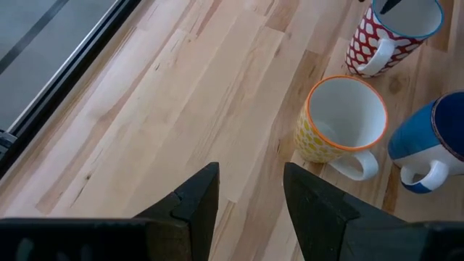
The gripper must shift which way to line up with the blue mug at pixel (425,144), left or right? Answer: right
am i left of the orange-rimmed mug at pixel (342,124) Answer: yes
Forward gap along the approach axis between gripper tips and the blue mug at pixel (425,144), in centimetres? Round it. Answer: 14 centimetres
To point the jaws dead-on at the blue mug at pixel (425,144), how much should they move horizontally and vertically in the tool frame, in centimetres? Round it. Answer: 20 centimetres right, 4 centimetres down
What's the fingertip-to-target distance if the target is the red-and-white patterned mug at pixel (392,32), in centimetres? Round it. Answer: 28 centimetres
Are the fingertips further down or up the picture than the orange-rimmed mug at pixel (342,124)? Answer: down
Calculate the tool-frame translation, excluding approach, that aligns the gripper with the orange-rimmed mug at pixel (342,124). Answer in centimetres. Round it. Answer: 14 centimetres right, 4 centimetres down
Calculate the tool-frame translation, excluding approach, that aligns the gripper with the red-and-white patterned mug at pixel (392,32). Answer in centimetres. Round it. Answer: 18 centimetres right, 7 centimetres up
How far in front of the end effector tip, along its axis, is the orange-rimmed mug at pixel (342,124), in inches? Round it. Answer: 8 inches
